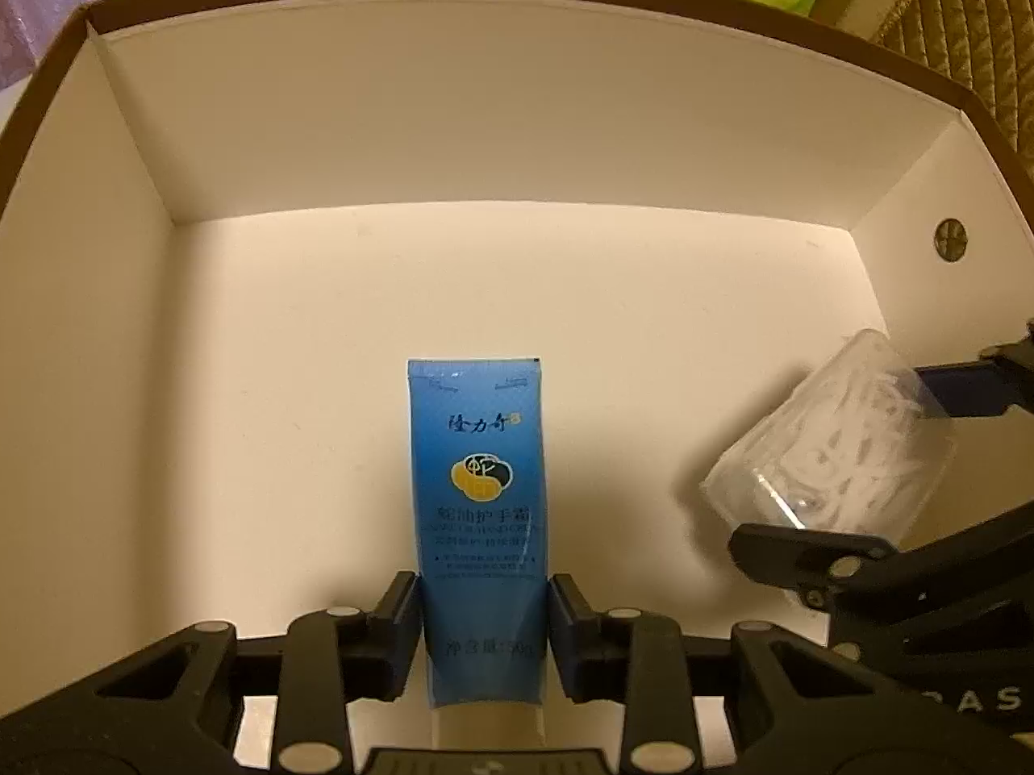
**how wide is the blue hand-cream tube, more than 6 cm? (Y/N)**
N

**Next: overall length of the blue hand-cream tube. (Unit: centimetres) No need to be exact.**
8

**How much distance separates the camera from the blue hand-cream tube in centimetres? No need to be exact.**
14

